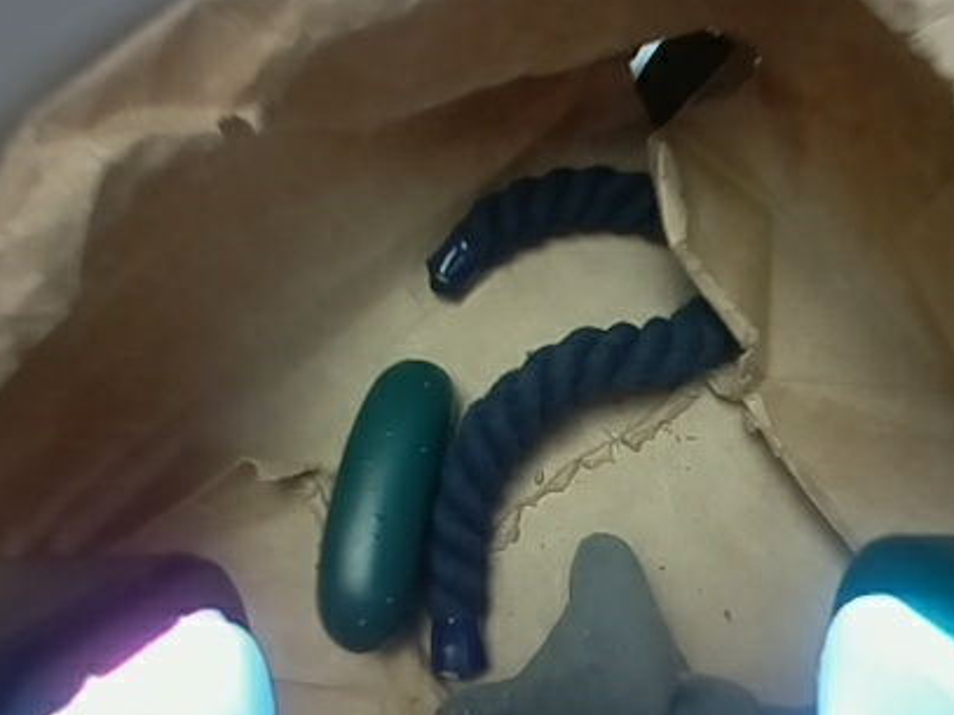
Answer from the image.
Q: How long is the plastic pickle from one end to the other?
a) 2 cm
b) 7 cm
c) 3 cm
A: b
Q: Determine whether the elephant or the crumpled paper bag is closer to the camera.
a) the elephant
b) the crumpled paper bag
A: a
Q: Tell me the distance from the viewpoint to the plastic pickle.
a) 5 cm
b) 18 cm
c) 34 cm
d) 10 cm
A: b
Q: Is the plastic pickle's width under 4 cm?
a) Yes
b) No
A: a
